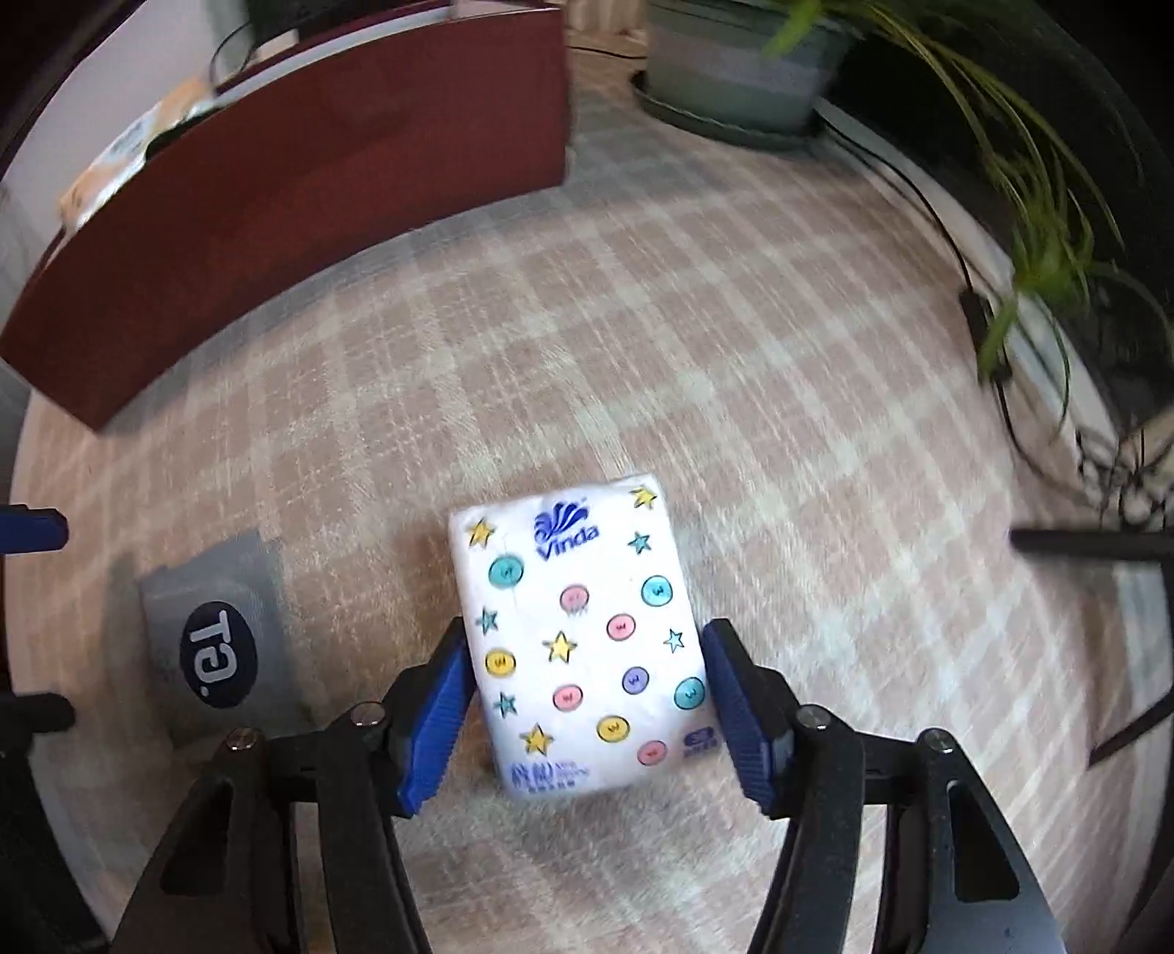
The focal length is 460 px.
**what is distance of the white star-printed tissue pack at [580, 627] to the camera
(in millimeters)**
From the viewpoint of this photo, the white star-printed tissue pack at [580, 627] is 99 mm away.

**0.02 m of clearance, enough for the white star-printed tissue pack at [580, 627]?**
no

